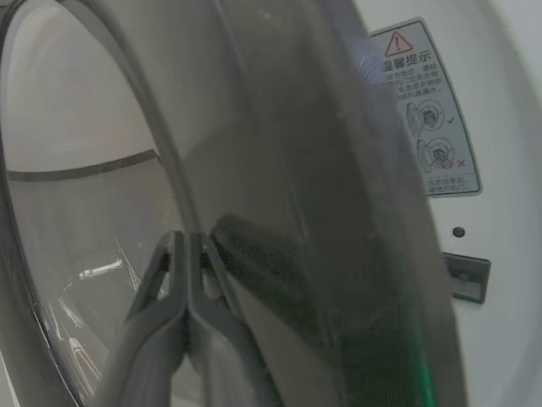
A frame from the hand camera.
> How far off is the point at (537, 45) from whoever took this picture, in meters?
About 0.155 meters
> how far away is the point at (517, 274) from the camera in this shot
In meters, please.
About 0.192 meters
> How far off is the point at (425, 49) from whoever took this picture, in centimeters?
About 17.9 centimeters
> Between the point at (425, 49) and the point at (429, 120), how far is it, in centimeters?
About 2.8 centimeters
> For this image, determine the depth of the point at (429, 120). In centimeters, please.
About 18.9 centimeters
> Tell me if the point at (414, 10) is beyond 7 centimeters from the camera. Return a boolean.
True
